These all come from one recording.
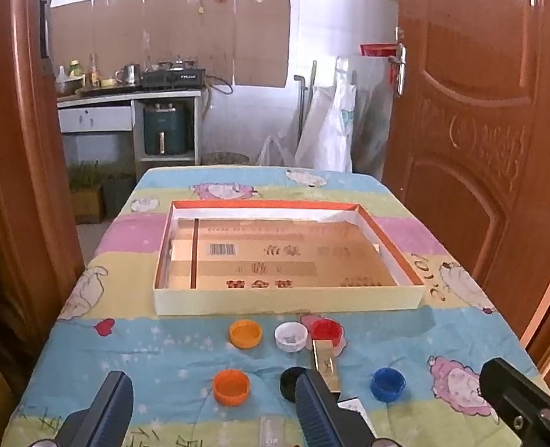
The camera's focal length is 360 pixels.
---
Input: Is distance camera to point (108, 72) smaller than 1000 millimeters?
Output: No
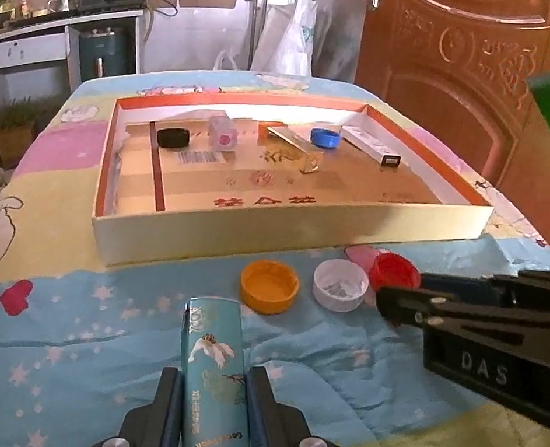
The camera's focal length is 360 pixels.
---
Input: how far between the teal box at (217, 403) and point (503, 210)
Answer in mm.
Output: Roughly 383 millimeters in a straight line.
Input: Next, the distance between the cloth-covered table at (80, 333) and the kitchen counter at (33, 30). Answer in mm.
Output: I get 1661 millimeters.
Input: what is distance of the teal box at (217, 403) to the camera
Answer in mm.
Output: About 103 millimeters.
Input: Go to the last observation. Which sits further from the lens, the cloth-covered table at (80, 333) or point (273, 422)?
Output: I think the cloth-covered table at (80, 333).
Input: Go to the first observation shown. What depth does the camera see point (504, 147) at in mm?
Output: Maybe 683 millimeters.
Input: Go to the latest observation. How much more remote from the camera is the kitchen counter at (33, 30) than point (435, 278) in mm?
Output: 959 millimeters.
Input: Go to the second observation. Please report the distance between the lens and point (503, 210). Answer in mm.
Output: That's 351 millimeters.
